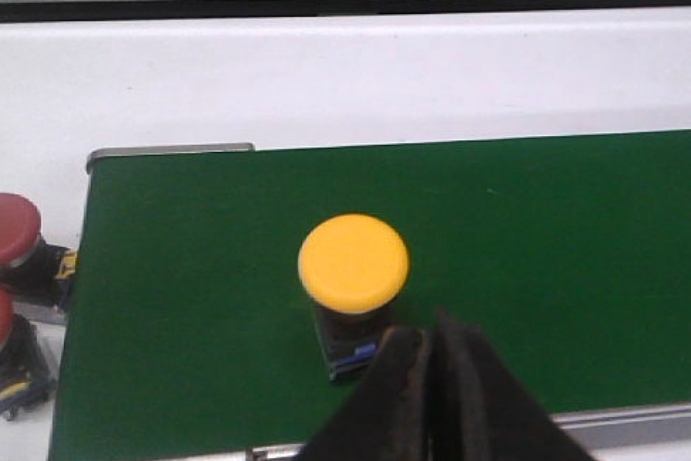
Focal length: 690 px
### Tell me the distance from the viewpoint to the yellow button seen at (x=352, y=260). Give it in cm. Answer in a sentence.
In this image, the depth of the yellow button seen at (x=352, y=260) is roughly 24.2 centimetres.

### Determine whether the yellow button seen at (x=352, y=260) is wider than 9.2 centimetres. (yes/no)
No.

